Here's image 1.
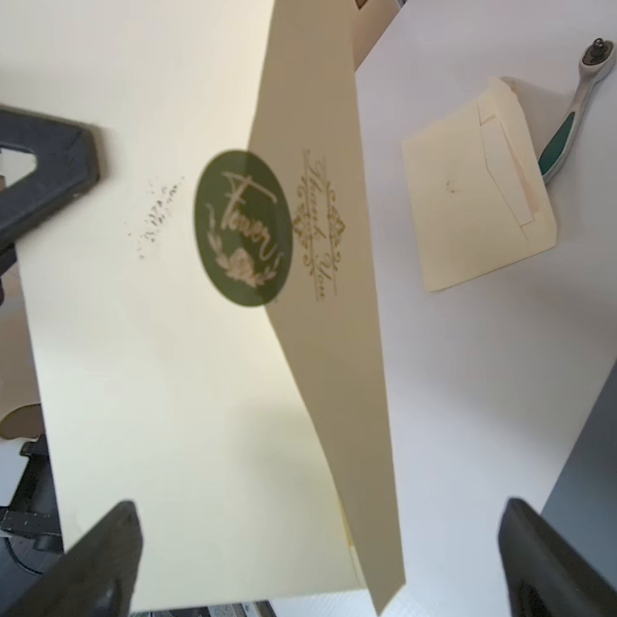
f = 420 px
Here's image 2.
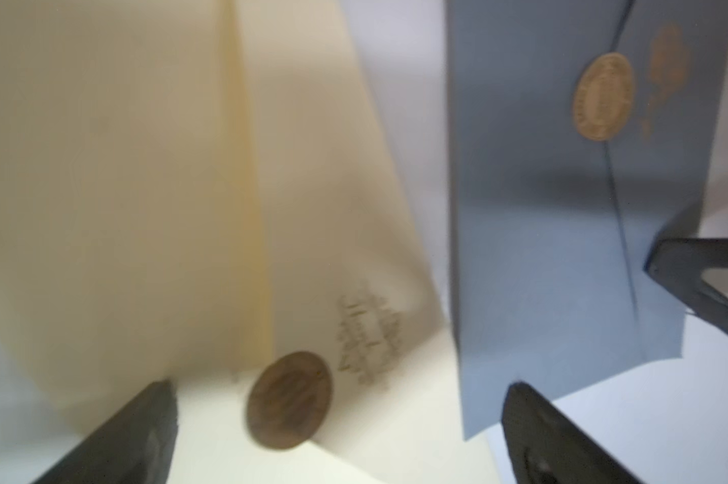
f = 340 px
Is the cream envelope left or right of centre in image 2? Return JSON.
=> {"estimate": "left"}
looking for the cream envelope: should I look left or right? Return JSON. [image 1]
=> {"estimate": "right"}
